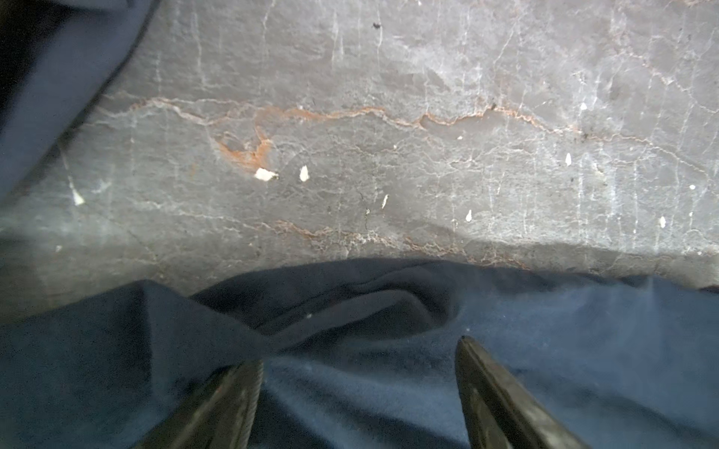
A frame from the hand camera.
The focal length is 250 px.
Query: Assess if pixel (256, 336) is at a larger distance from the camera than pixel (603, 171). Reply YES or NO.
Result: NO
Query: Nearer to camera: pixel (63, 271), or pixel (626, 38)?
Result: pixel (63, 271)
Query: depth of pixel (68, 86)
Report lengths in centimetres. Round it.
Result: 8 cm
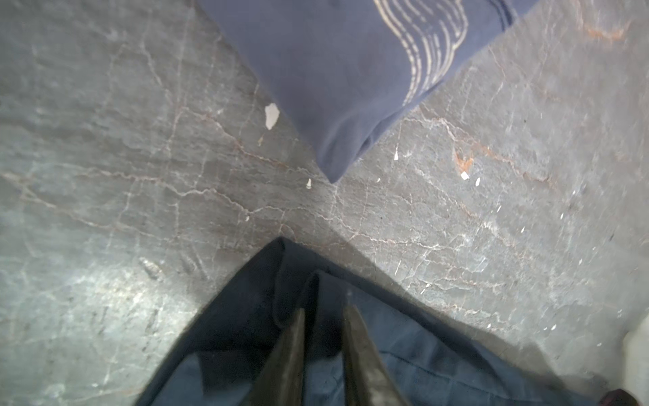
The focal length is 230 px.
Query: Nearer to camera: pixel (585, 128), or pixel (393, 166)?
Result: pixel (393, 166)
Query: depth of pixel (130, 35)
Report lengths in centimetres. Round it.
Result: 8 cm
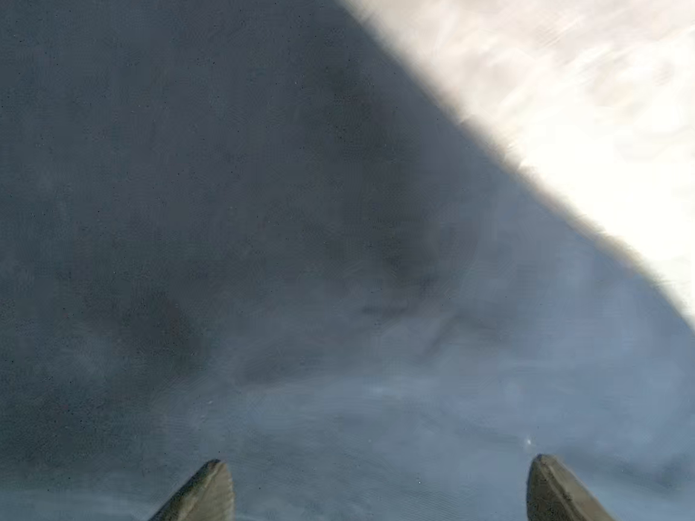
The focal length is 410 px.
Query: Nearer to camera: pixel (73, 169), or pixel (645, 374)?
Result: pixel (73, 169)
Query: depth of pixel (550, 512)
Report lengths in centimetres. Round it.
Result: 8 cm
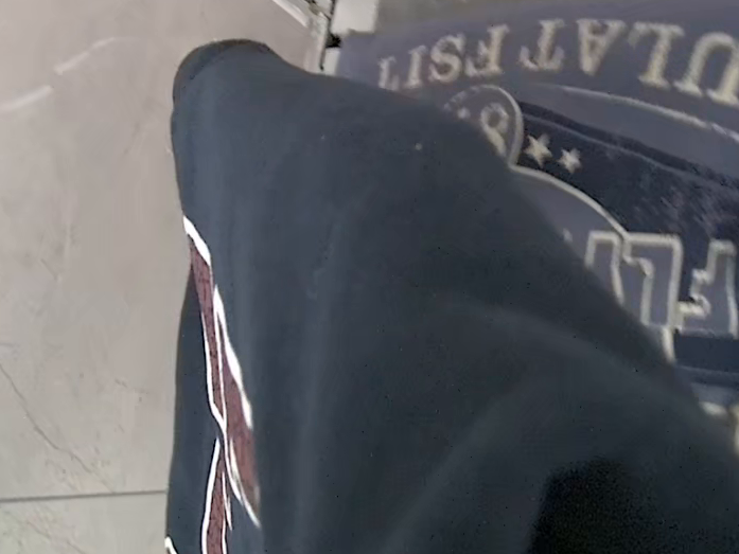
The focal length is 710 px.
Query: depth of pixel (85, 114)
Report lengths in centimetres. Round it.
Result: 32 cm
